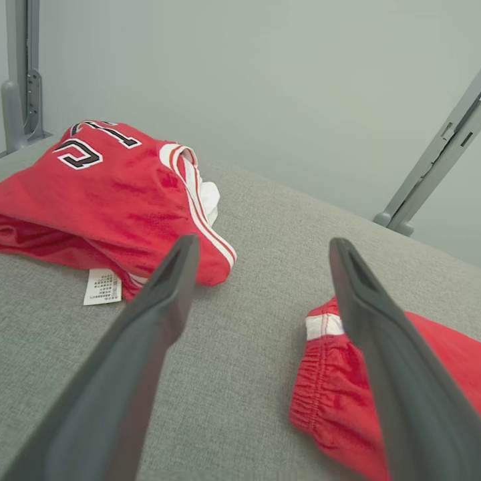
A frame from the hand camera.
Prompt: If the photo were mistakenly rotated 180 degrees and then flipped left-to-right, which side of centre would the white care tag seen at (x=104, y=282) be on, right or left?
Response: left

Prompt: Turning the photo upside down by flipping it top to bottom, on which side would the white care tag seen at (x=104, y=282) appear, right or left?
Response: left

